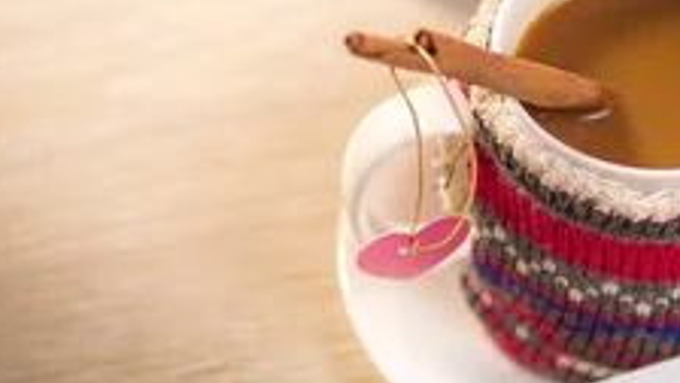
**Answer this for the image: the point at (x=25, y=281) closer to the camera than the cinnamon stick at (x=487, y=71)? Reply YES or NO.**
NO.

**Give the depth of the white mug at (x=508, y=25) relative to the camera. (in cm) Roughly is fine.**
65

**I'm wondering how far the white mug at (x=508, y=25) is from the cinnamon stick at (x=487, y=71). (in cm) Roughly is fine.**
4

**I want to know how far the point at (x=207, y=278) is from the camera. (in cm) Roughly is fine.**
74

